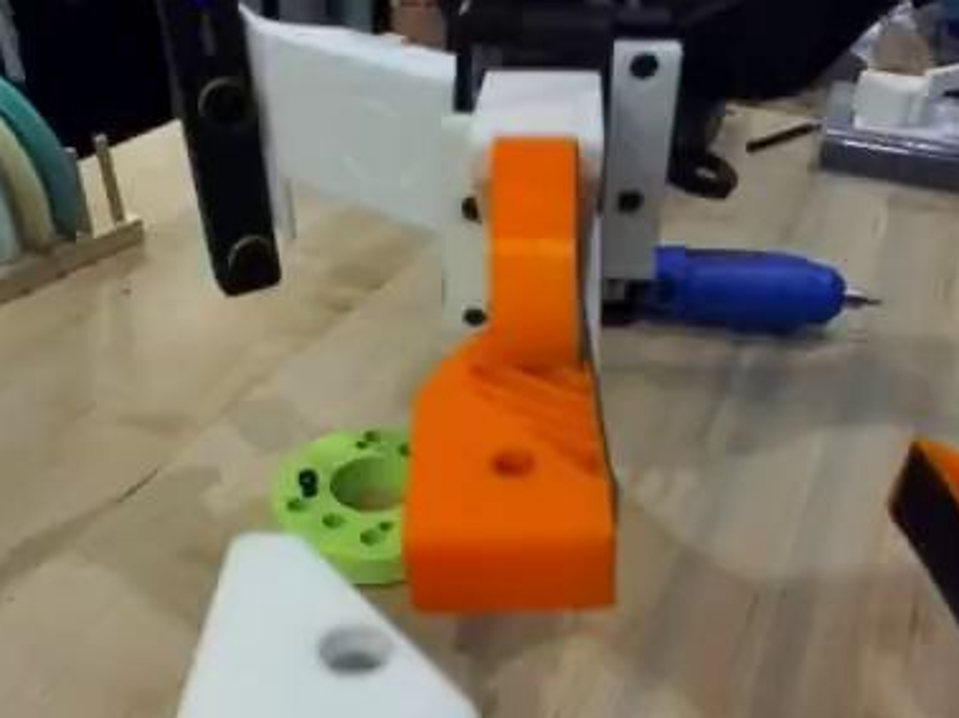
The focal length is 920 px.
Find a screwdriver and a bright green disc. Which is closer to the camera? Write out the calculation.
Screwdriver: pixel (726, 287), depth ≈ 54.9 cm
Bright green disc: pixel (343, 475), depth ≈ 42.0 cm
Compare the depths: 42.0 < 54.9
Closer: bright green disc
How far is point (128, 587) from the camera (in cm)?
38.2
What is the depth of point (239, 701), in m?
0.124
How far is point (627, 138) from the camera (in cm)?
25.8
